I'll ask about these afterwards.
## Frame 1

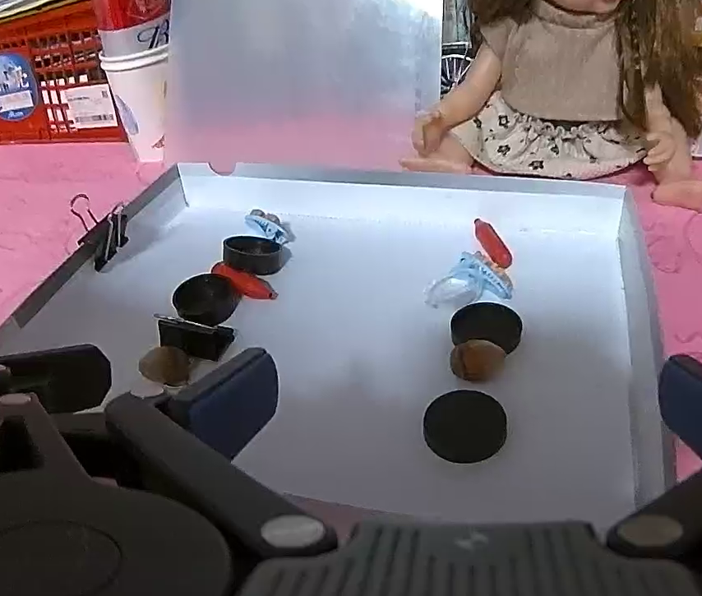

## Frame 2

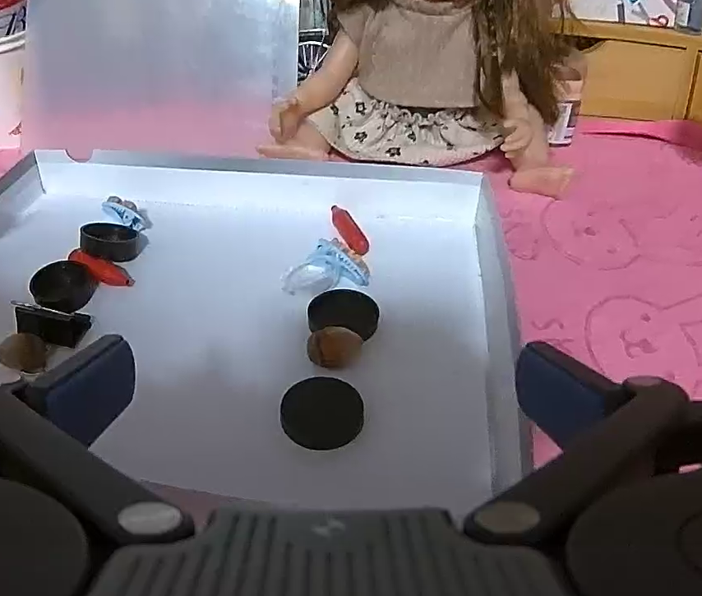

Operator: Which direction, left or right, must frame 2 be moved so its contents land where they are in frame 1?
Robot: Right
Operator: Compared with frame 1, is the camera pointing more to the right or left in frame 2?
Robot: Right
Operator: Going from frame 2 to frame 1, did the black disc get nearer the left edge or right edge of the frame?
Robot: Right edge
